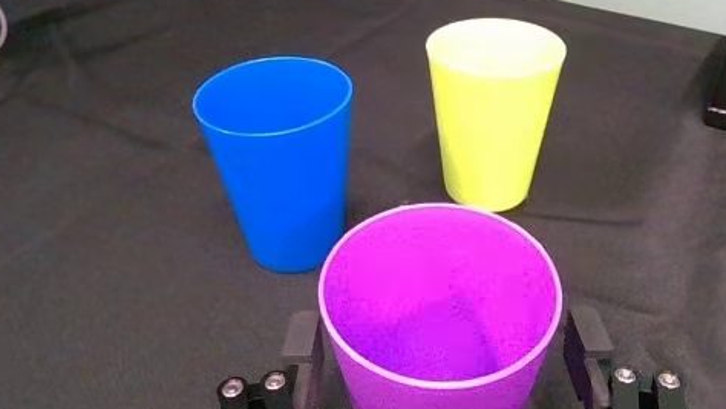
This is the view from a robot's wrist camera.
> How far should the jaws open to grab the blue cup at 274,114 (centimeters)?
Approximately 5.2 centimeters
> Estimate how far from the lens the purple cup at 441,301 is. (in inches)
Approximately 8.0 inches
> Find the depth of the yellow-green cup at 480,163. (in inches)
Approximately 11.1 inches
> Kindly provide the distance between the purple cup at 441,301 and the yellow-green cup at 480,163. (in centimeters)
Approximately 9.3 centimeters
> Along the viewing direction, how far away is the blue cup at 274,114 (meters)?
Approximately 0.282 meters
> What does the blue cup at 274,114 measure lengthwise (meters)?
Approximately 0.094 meters
